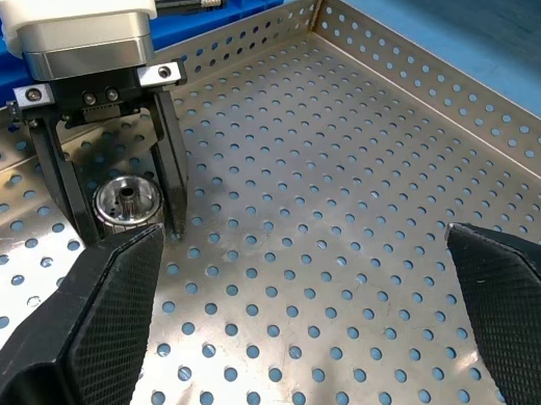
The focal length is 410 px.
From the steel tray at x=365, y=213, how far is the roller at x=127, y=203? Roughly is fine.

0.15 metres

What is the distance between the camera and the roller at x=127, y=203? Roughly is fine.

0.21 metres

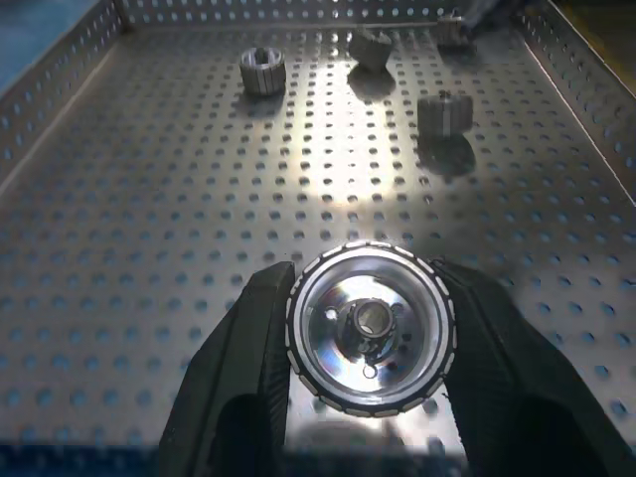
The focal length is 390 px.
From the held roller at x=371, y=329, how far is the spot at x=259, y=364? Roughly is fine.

0.03 metres

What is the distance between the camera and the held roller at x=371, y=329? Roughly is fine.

0.08 metres

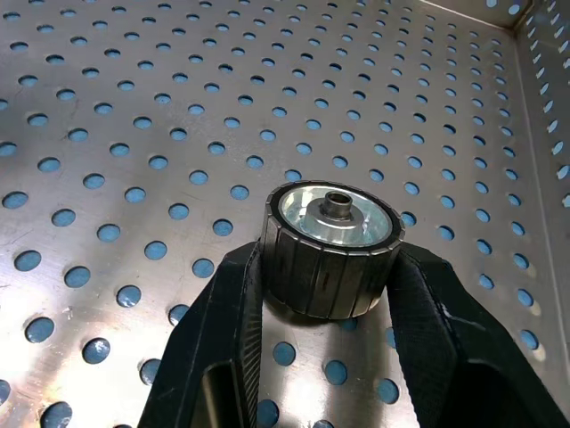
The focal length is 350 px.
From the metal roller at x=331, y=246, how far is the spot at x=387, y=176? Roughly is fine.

0.07 metres

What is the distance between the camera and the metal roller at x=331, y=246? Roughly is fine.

0.08 metres

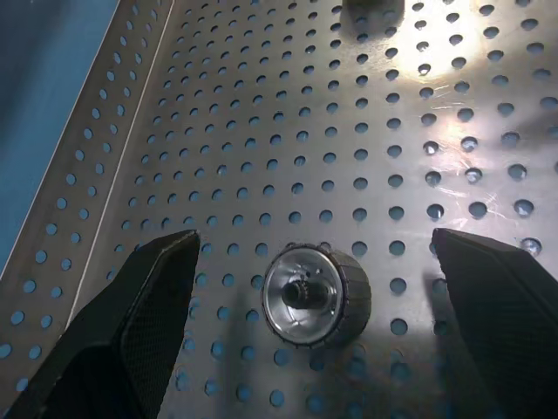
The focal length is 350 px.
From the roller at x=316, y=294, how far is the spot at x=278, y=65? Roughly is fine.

0.14 metres

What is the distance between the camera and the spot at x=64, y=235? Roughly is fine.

0.18 metres

